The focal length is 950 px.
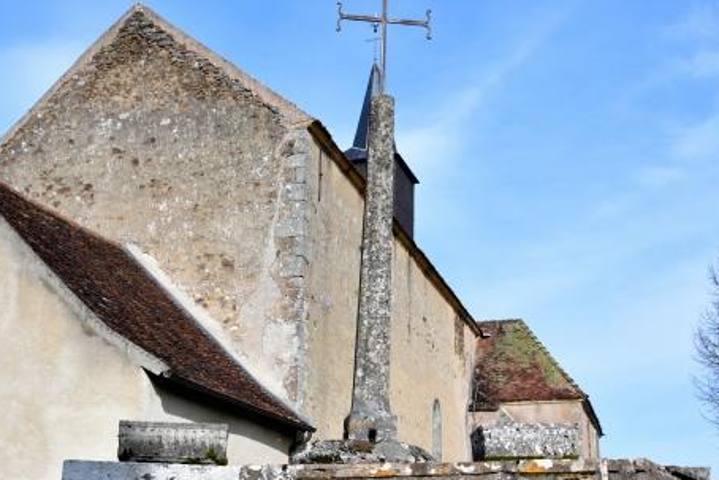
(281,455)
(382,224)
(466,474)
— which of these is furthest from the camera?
(281,455)

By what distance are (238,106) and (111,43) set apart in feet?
9.88

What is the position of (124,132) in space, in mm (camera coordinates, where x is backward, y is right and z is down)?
(-16688, -4100, -1876)

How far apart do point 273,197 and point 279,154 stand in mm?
754

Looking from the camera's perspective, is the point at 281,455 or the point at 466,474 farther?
the point at 281,455

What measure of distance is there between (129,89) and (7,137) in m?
2.45

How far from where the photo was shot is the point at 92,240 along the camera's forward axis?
49.9 ft

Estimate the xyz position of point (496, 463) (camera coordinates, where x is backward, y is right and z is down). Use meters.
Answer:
(-4.63, 0.67, 1.09)

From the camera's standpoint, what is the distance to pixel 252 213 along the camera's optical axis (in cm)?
1548

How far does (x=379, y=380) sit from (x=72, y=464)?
443 centimetres

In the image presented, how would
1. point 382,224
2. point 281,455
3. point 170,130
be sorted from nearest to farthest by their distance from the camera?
point 382,224 < point 281,455 < point 170,130

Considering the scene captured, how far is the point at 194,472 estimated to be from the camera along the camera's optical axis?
15.8ft

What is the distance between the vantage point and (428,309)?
22913 millimetres

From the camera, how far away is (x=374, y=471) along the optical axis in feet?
15.6

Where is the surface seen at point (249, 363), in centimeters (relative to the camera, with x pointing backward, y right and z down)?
(-1467, -170, 190)

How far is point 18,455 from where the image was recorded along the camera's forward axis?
11284 millimetres

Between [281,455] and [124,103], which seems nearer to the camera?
[281,455]

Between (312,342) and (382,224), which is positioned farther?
(312,342)

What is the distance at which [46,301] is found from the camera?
11.7 m

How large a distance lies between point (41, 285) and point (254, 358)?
155 inches

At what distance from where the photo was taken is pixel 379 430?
8583 mm

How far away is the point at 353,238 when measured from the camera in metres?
17.7

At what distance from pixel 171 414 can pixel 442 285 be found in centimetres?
1316
